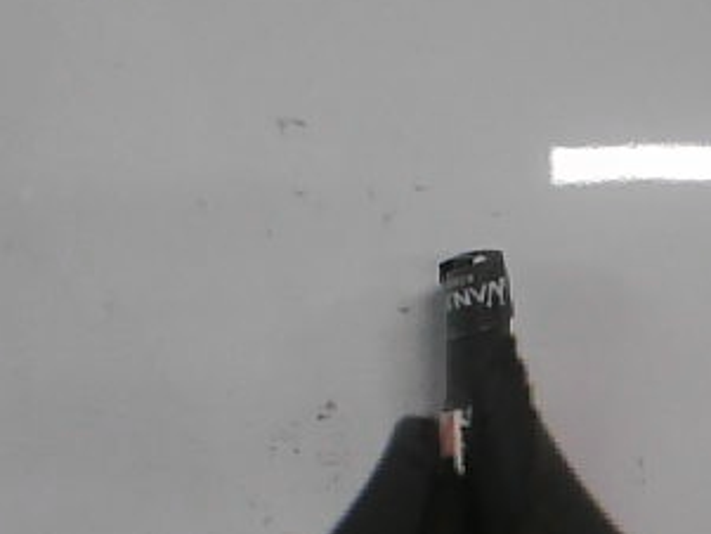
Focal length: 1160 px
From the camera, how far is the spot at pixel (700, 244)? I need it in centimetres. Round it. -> About 36 centimetres.
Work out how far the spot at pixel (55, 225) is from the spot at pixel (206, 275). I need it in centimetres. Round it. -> About 5 centimetres.
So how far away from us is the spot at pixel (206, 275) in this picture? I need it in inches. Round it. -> About 15 inches.
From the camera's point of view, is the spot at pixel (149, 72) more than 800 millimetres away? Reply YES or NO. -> NO.
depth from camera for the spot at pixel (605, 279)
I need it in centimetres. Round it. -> About 36 centimetres.
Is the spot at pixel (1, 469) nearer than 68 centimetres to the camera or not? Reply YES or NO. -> YES.
